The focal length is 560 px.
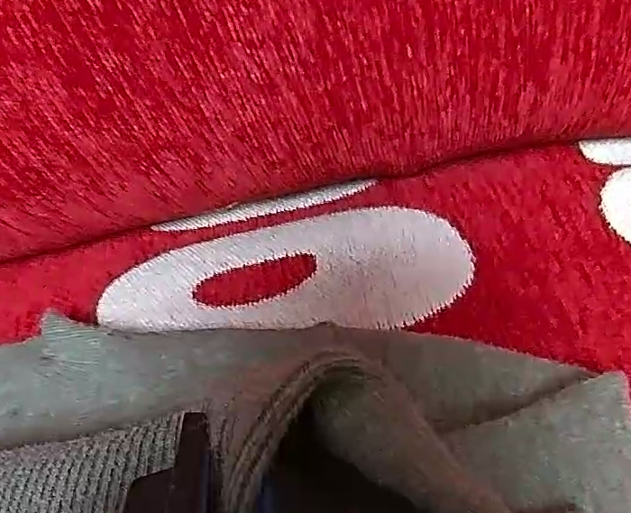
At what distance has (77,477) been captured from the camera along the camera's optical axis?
125mm

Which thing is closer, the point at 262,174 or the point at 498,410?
the point at 498,410

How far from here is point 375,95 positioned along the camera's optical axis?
0.17m

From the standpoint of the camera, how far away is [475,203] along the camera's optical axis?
0.21 meters

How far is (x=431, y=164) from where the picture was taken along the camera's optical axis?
0.21 metres

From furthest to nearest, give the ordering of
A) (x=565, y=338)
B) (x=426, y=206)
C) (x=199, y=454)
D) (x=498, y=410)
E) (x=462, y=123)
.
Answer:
1. (x=426, y=206)
2. (x=462, y=123)
3. (x=565, y=338)
4. (x=498, y=410)
5. (x=199, y=454)

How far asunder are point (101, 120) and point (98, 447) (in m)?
0.10

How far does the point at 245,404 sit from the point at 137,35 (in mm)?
103

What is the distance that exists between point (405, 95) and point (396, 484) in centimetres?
11.4

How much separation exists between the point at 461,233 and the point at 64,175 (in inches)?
5.59

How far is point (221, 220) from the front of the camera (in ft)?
0.76

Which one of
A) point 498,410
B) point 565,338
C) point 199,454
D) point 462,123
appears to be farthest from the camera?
point 462,123

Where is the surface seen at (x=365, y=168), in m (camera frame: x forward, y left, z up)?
(0.204, -0.019, 0.033)

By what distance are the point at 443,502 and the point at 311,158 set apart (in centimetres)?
12.5

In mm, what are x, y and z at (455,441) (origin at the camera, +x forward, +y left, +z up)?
(128, -36, -45)

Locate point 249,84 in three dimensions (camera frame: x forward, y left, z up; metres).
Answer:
(0.157, 0.018, 0.051)

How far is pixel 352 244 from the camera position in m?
0.20

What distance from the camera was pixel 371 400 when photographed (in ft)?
0.37

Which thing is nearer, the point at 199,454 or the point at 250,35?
the point at 199,454

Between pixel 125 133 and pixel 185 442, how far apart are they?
0.10m

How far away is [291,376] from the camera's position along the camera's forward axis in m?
0.11

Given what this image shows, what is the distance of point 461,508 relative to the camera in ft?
0.33

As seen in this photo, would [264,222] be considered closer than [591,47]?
No
